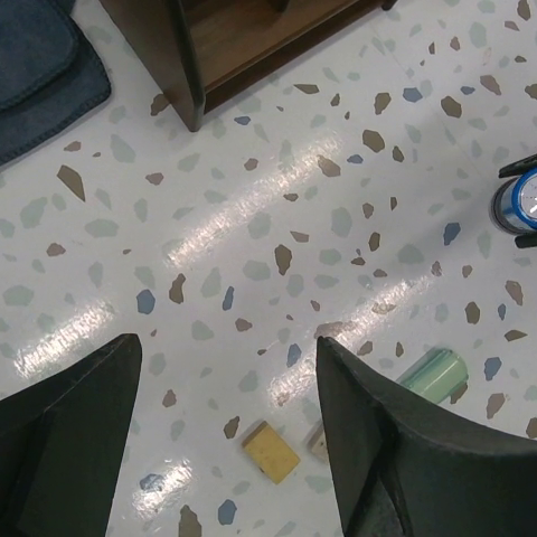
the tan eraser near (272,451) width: 2.4 centimeters.
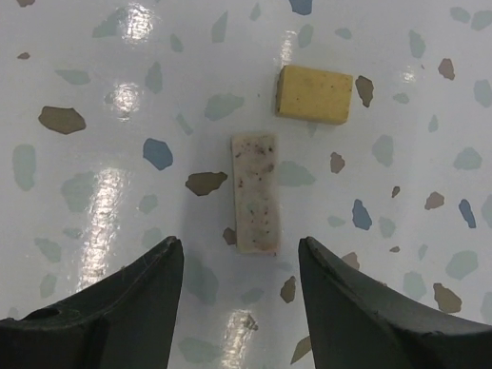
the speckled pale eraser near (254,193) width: 2.0 centimeters.
